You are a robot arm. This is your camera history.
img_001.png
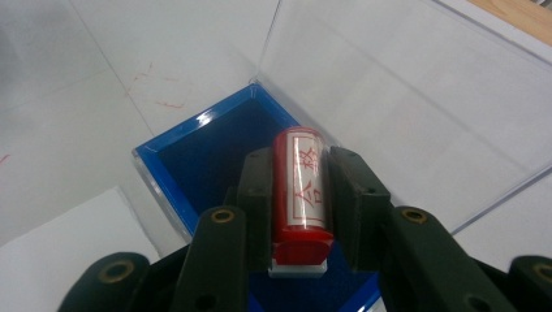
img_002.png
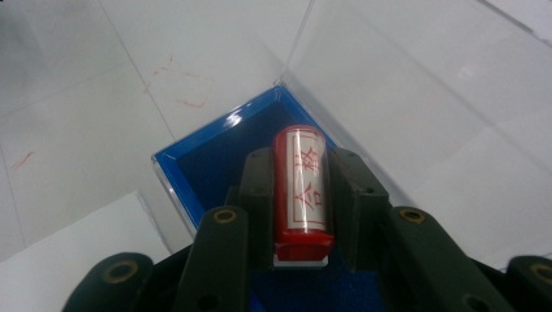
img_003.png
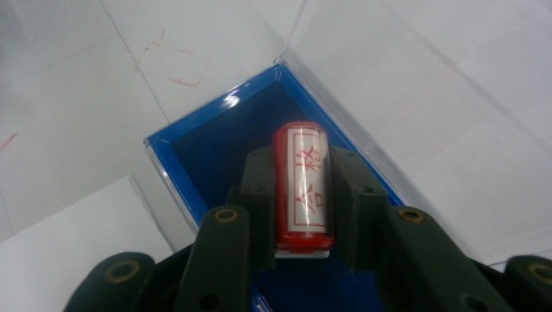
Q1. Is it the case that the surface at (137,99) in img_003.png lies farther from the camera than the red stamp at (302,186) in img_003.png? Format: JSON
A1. {"estimate": true}

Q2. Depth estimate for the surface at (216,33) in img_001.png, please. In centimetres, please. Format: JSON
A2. {"estimate_cm": 23.1}

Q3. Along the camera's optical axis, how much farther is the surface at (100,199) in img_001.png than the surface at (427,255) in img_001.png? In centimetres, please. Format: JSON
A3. {"estimate_cm": 10.0}

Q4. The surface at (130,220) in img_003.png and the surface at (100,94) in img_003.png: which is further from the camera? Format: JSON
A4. {"estimate": "surface at (100,94) in img_003.png"}

